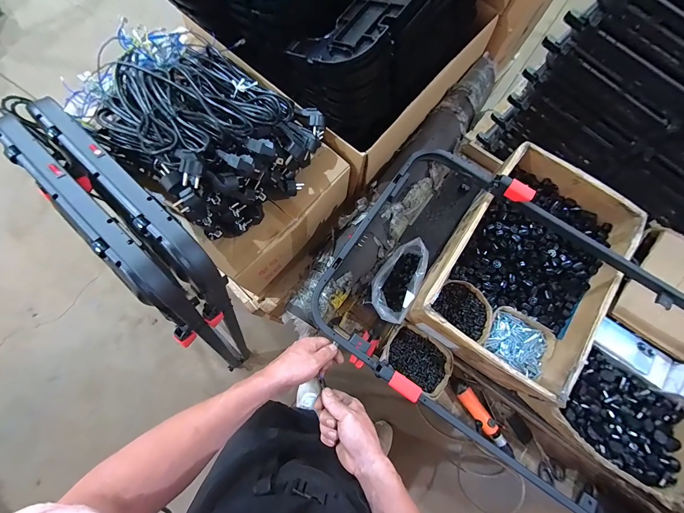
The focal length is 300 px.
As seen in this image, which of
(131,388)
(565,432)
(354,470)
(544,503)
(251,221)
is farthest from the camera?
(131,388)

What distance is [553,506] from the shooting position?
109.3 centimetres

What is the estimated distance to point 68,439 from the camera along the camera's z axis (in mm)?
1343

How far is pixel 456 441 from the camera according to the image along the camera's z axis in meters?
1.283

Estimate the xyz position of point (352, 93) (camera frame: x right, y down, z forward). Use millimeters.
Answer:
(21, -329, 599)

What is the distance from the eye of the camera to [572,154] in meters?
1.681

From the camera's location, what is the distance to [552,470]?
0.764m

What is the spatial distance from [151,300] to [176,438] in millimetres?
210

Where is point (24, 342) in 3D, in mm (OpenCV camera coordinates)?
(-1494, 405, 1401)

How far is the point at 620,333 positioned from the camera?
0.759 meters

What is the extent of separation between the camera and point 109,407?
1389 millimetres

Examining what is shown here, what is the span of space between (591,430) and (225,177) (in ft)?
3.160

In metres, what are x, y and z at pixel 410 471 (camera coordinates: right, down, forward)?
(0.311, 0.969, 1.340)

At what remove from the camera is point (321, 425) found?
0.527 metres

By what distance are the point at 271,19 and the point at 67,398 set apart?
1.803 m

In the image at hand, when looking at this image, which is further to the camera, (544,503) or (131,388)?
(131,388)

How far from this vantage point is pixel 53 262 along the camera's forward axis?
4.726 feet

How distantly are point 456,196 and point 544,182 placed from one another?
0.224 metres

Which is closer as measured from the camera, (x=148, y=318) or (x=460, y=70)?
(x=460, y=70)

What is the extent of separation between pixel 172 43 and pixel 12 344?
1.634 m

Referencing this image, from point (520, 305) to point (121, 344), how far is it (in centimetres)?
169.3

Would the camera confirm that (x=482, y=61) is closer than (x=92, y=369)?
Yes

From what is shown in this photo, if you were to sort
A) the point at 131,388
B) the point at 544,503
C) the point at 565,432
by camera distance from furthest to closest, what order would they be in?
the point at 131,388 → the point at 544,503 → the point at 565,432
